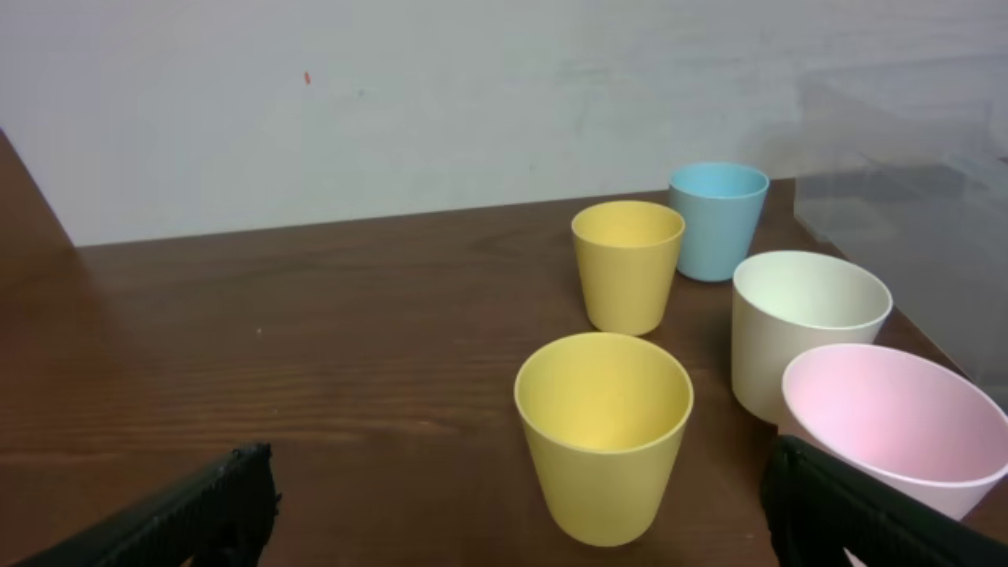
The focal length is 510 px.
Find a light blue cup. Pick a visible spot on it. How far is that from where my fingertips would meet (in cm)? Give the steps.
Where the fingertips would meet: pixel (501, 465), depth ~ 9.5 cm
Light blue cup: pixel (704, 203), depth ~ 38.3 cm
Ahead = object depth - fingertip depth = 38.3 - 9.5 = 28.8 cm
Right of the fingertips ~ 14.9 cm
Down from the fingertips ~ -9.4 cm
Total distance = sqrt(ahead**2 + right**2 + down**2) = sqrt(28.8**2 + 14.9**2 + (-9.4)**2) = 33.8 cm
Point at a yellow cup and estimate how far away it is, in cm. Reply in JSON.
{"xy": [604, 388], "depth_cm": 26.7}
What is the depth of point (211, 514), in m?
0.08
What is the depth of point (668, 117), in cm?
55.8
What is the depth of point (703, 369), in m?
0.35
